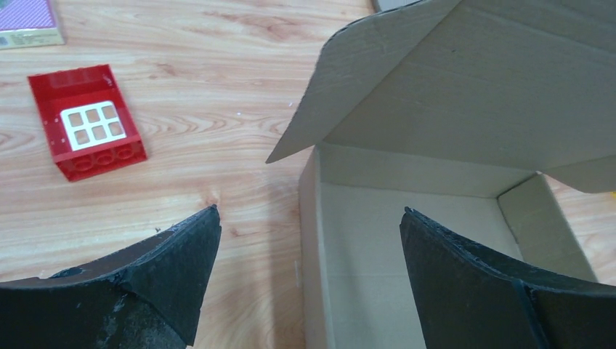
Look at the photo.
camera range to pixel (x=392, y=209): 33.4 cm
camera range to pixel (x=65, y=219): 25.2 cm
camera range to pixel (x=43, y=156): 27.2 cm
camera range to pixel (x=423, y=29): 12.6 cm
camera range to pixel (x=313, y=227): 24.6 cm
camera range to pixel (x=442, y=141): 25.6 cm
